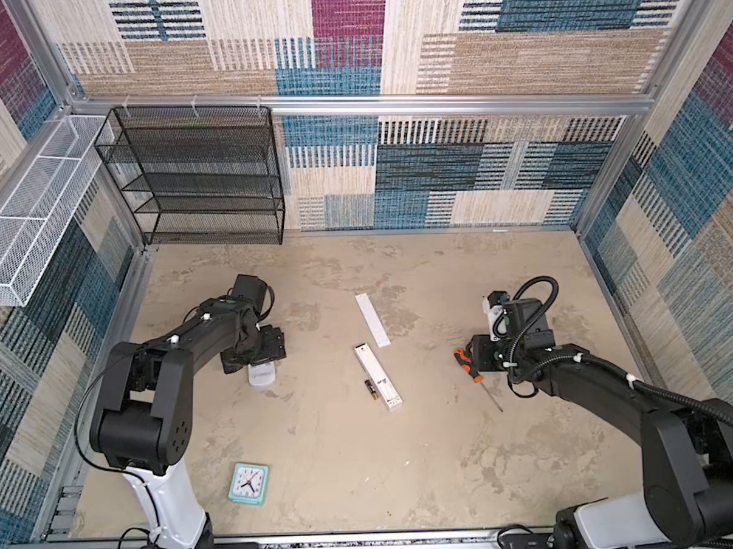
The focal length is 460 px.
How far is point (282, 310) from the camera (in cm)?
108.3
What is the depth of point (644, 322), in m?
1.04
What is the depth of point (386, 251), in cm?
120.2
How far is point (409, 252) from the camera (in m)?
1.21
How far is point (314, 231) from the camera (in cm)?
127.5
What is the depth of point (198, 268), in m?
1.17
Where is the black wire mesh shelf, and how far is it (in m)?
(188, 175), 1.129 m
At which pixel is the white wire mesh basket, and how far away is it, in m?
(2, 271), 0.709 m
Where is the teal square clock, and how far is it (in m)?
(248, 481), 0.814 m
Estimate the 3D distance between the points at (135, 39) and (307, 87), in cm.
33.5
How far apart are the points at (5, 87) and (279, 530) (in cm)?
89.0
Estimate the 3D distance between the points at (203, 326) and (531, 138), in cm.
87.6
